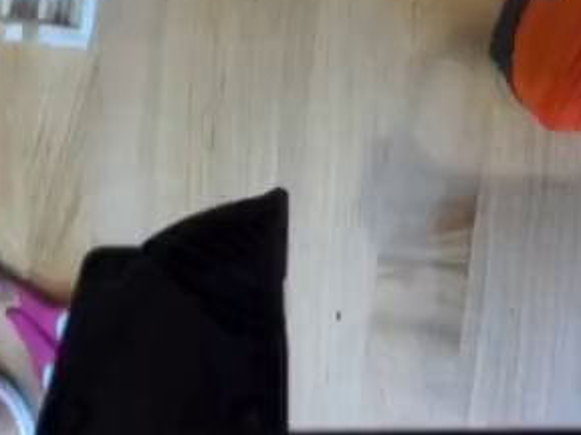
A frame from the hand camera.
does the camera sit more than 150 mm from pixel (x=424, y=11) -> Yes.
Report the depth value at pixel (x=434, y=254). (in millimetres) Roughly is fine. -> ~363 mm.
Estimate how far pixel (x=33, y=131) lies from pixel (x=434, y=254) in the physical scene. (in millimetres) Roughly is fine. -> ~262 mm.
